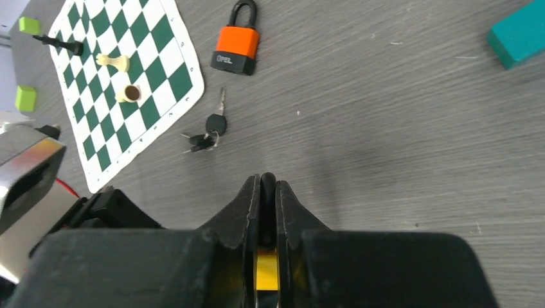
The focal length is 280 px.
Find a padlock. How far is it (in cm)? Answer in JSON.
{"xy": [233, 57], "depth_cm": 26.4}
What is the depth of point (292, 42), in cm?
25.4
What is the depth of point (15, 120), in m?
0.144
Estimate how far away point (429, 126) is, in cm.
19.9
